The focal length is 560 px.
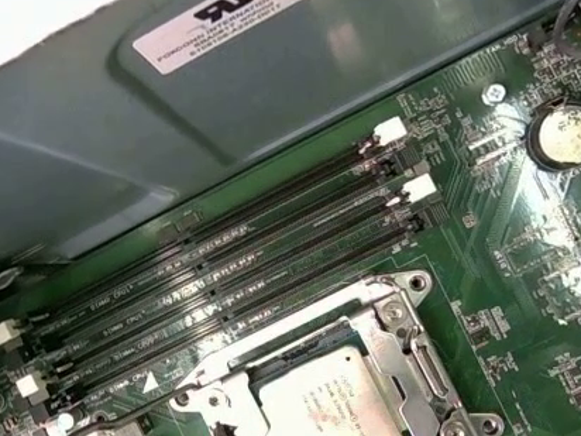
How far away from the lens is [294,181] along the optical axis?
0.647ft

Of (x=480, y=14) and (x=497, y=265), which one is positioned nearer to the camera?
(x=480, y=14)

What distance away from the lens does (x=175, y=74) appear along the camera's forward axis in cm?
10.3

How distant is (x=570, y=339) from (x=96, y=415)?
6.74 inches

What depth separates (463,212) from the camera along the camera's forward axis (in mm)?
194

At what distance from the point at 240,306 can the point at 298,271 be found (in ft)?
0.079

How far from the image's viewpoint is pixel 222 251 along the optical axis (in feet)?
0.652

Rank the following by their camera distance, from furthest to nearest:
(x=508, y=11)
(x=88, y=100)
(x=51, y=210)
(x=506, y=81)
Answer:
1. (x=506, y=81)
2. (x=508, y=11)
3. (x=51, y=210)
4. (x=88, y=100)

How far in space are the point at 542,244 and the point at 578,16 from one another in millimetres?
76

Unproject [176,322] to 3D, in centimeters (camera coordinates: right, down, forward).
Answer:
(-4.1, 3.8, 19.9)

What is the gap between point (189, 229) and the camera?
20.1 cm

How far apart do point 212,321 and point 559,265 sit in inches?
4.80

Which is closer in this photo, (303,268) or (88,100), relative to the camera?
(88,100)

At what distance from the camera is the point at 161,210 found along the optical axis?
0.201m

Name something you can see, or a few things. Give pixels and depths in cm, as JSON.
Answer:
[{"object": "thin silver windowed cpu cover", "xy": [430, 368], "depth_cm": 18.6}]

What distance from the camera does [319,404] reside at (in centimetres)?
18.7

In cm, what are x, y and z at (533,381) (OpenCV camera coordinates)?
(8.4, 5.7, 19.0)

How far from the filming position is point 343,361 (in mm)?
187
